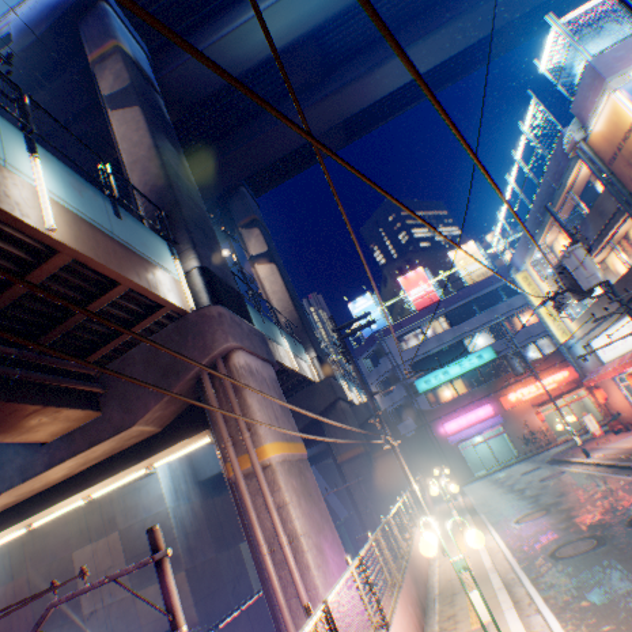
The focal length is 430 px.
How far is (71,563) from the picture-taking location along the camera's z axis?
21.9 m

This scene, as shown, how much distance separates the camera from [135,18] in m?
20.5

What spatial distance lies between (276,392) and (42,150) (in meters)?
8.79

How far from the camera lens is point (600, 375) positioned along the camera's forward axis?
80.8 feet

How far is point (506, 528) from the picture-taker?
16439 millimetres

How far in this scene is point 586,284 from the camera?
1600 cm

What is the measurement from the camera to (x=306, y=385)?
2578cm

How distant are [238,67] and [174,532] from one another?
23.9 meters

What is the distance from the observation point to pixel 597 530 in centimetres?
1189

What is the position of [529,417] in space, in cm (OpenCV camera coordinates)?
(1874, 905, 3893)

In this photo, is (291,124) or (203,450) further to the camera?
(203,450)

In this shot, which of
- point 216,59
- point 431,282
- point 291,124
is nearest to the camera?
point 291,124

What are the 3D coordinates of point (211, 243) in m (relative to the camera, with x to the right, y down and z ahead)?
(-3.74, -2.54, 15.36)

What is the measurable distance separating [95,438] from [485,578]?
435 inches

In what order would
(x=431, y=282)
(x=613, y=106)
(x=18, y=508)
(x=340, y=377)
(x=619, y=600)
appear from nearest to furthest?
(x=619, y=600) → (x=18, y=508) → (x=613, y=106) → (x=340, y=377) → (x=431, y=282)

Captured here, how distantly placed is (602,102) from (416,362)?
29.9 m

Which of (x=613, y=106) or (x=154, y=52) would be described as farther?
(x=154, y=52)

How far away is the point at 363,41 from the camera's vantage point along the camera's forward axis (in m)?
26.7

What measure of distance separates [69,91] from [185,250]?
475 inches

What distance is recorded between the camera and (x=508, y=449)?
41.4 m

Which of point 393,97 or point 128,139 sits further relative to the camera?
point 393,97

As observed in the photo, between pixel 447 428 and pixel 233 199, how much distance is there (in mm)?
27501

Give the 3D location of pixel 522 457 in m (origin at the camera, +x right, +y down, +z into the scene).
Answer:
(17.10, 11.81, 36.60)
